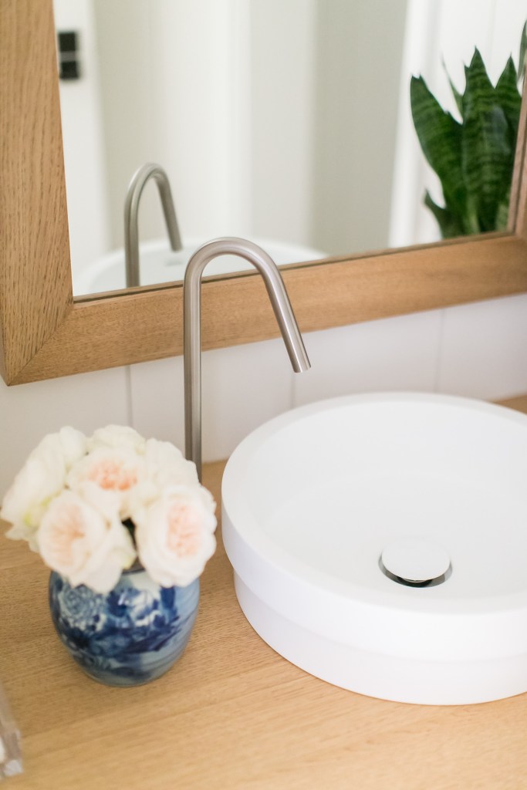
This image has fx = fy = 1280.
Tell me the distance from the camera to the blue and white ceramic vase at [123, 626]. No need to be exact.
3 feet

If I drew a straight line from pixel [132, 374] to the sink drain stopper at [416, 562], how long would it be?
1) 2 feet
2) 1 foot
2

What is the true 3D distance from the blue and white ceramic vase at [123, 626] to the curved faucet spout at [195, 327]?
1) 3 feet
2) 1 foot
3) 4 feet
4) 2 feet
2

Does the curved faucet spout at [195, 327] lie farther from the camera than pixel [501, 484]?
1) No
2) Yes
1

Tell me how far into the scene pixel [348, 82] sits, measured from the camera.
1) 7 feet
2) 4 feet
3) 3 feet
2

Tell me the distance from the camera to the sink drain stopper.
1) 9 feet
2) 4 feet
2

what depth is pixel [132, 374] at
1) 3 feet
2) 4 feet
2

